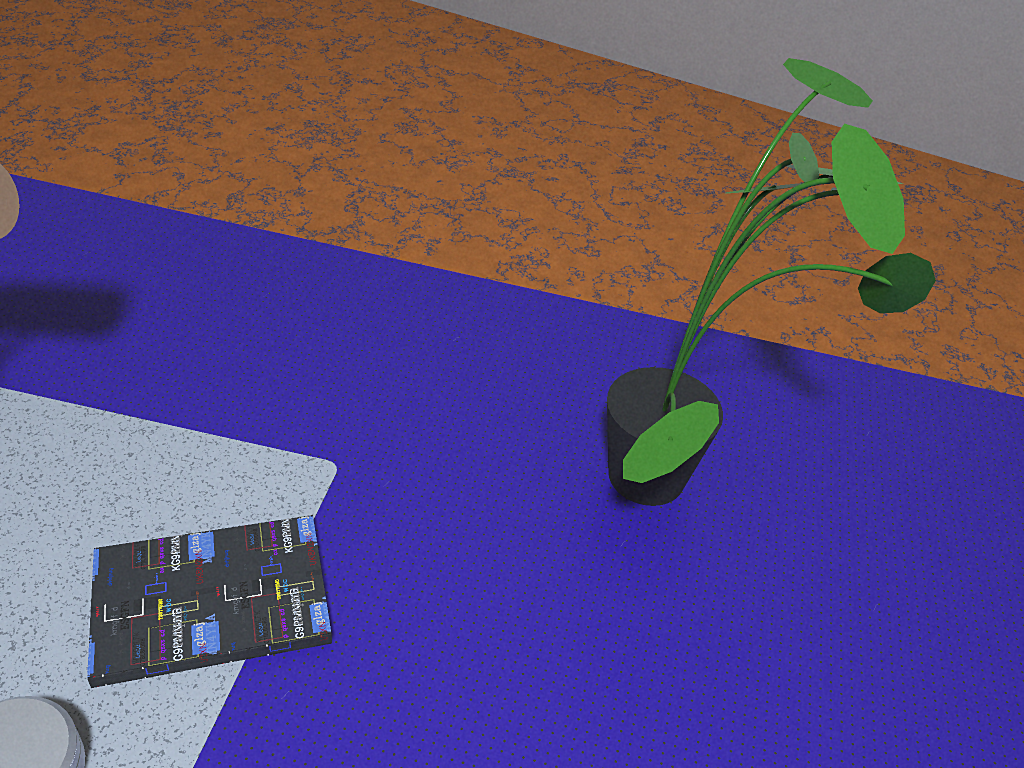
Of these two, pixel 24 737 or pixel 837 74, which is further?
pixel 837 74

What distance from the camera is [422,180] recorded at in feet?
9.365

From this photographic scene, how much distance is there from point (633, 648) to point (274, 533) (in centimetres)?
30.8

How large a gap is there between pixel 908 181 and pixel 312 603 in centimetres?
289.1

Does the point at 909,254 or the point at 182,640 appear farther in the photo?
the point at 182,640

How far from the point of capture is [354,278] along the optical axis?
108.3cm

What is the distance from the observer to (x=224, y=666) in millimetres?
714

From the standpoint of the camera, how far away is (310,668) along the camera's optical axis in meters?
0.719

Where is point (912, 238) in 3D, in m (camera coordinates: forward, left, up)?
(2.848, -1.194, 0.434)

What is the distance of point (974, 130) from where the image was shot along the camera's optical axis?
10.357ft

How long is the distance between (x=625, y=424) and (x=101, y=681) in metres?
0.449

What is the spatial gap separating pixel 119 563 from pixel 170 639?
87mm

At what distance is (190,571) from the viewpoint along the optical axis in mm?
758

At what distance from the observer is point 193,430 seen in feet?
2.916

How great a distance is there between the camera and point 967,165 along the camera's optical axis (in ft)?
10.583

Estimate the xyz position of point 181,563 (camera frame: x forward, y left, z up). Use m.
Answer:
(0.763, 0.264, -0.143)

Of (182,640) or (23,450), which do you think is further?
(23,450)

